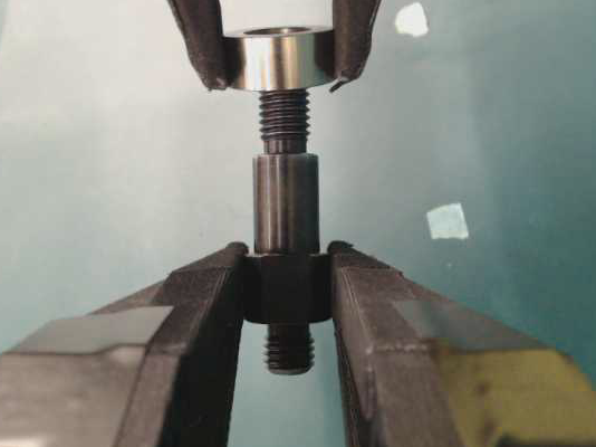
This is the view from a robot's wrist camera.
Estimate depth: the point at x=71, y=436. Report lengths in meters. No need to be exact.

About 0.07 meters from the camera.

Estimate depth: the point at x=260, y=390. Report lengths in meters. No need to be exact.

About 0.21 meters from the camera.

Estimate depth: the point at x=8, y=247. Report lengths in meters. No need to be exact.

About 0.25 meters from the camera.

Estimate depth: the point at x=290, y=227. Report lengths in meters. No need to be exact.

About 0.16 meters from the camera.

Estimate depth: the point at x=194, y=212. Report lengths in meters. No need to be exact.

About 0.24 meters from the camera.

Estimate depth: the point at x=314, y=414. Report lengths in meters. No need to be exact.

About 0.20 meters from the camera.

